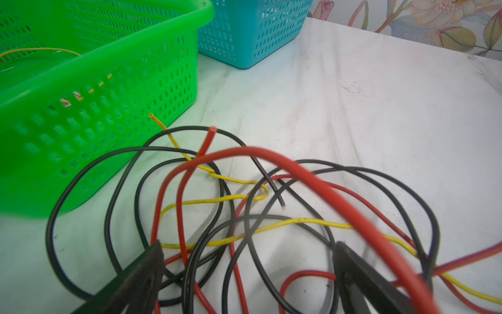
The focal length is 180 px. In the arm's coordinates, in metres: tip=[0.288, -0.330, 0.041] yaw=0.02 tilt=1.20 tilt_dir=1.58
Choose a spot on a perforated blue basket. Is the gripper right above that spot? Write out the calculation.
Perforated blue basket: pixel (251, 27)
Where the gripper would land: (248, 266)
Gap right in the image ~ 0.005 m
Gap up in the image ~ 0.242 m
Image right, in the arm's axes = (cos(yaw), sin(yaw)) = (cos(0.02), sin(0.02)) = (1.000, 0.020)
Image up, in the arm's axes = (-sin(yaw), cos(yaw)) = (-0.020, 1.000)
Move = gap right * image right + gap up * image up = 0.005 * (1.000, 0.020) + 0.242 * (-0.020, 1.000) = (0.000, 0.242) m
New position = tip + move = (0.288, -0.330) + (0.000, 0.242) = (0.288, -0.088) m
Distance to move = sqrt(0.000**2 + 0.242**2) = 0.242 m
Lined up (within 0.02 m)? 0.242 >= 0.02, so no
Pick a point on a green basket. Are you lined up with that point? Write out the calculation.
Green basket: pixel (77, 105)
Where the gripper would land: (248, 266)
Gap right in the image ~ -0.102 m
Gap up in the image ~ 0.063 m
Image right, in the arm's axes = (cos(yaw), sin(yaw)) = (cos(0.02), sin(0.02)) = (1.000, 0.020)
Image up, in the arm's axes = (-sin(yaw), cos(yaw)) = (-0.020, 1.000)
Move = gap right * image right + gap up * image up = -0.102 * (1.000, 0.020) + 0.063 * (-0.020, 1.000) = (-0.103, 0.061) m
New position = tip + move = (0.288, -0.330) + (-0.103, 0.061) = (0.185, -0.269) m
Distance to move = sqrt((-0.103)**2 + 0.061**2) = 0.120 m
Lined up (within 0.02 m)? 0.120 >= 0.02, so no
